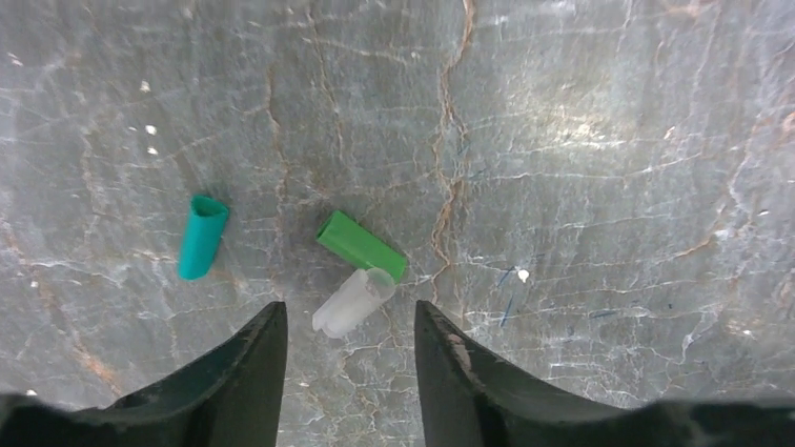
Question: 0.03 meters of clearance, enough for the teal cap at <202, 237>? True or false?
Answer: true

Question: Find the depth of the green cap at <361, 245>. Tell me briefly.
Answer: It's roughly 0.149 meters from the lens.

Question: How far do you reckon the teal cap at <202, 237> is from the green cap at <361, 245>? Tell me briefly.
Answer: They're about 0.055 meters apart.

